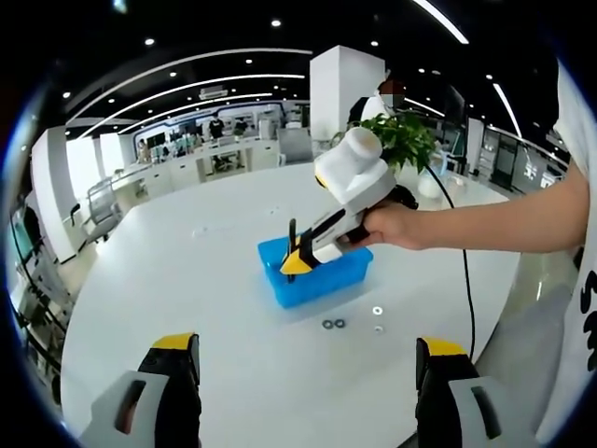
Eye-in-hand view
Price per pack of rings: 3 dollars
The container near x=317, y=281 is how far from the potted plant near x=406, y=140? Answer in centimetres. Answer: 58.1cm
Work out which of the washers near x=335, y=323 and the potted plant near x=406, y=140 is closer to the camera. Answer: the washers
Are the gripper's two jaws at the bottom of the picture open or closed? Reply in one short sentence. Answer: The gripper is open.
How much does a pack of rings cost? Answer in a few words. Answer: 3 dollars
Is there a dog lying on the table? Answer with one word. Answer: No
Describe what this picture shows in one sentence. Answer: A person's hand holds a white, black and yellow gripper device over a blue container on a white table, with small rings nearby and a large office in the background.
